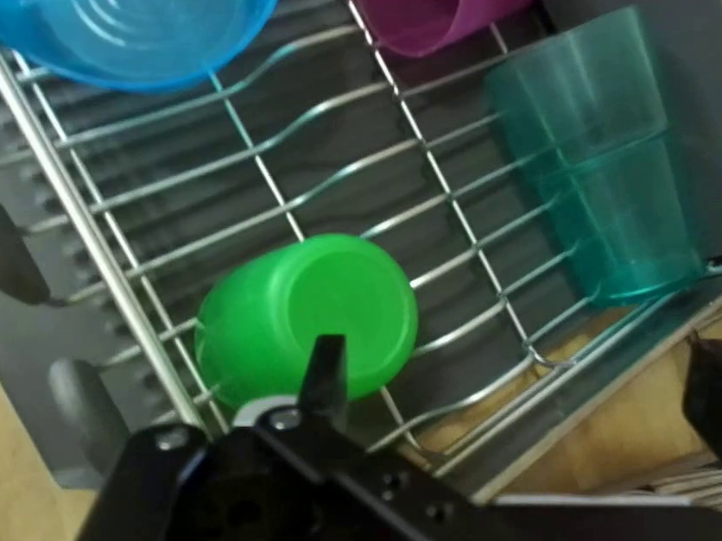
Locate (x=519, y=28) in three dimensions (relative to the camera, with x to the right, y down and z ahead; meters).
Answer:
(0.100, -0.152, 0.397)

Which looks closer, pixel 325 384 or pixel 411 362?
pixel 325 384

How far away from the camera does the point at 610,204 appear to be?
31.3 cm

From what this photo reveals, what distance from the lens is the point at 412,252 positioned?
35.0 cm

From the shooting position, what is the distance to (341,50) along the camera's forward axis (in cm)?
35.2

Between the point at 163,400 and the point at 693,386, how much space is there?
22.5 cm

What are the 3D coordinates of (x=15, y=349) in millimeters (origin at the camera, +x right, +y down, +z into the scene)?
(-150, 35, 283)

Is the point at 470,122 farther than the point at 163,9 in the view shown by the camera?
Yes

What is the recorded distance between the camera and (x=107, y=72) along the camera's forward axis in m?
0.274

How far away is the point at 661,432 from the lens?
416mm

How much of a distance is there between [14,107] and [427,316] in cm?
21.5

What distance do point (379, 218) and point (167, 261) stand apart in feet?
0.370

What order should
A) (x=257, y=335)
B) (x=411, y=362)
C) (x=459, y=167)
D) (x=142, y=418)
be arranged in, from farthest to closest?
(x=459, y=167) → (x=411, y=362) → (x=142, y=418) → (x=257, y=335)

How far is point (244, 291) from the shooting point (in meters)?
0.225

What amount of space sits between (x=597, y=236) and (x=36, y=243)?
266 mm

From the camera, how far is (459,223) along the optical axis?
362 millimetres

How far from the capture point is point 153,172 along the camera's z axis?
0.305 m

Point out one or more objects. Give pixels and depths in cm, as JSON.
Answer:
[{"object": "teal cup", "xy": [606, 166], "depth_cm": 30.8}, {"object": "green cup", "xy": [321, 304], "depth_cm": 21.0}]
